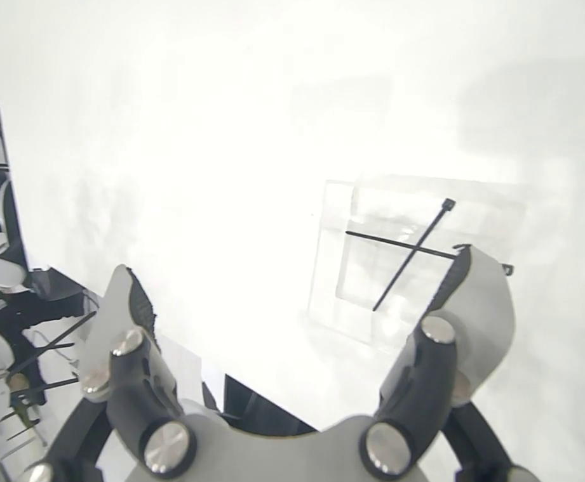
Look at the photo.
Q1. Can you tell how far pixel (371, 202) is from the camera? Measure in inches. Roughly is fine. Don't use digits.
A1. eight inches

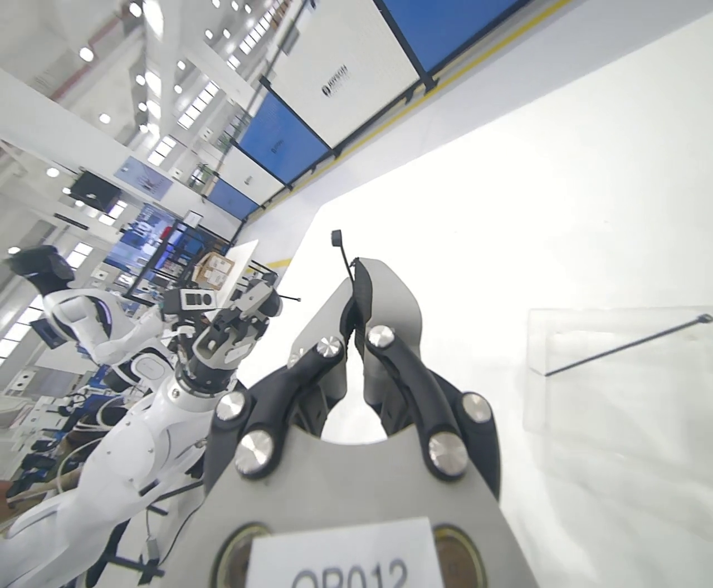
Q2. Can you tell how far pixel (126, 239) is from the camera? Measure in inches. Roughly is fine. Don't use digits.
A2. one hundred fifty-four inches

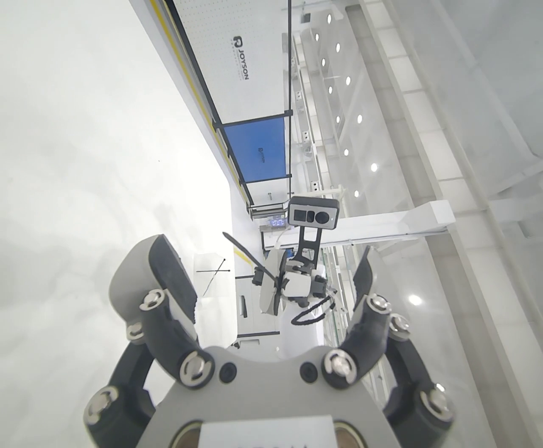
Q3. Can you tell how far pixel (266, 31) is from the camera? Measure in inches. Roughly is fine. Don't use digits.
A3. sixty-six inches

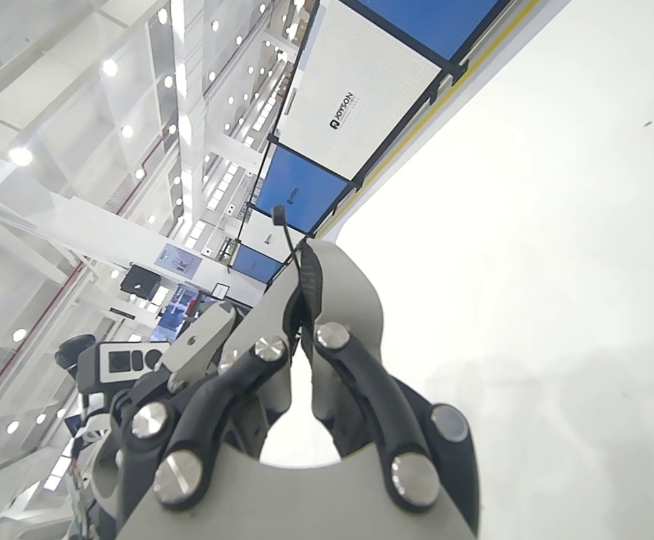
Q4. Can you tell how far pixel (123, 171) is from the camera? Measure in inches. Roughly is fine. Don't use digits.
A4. two hundred six inches

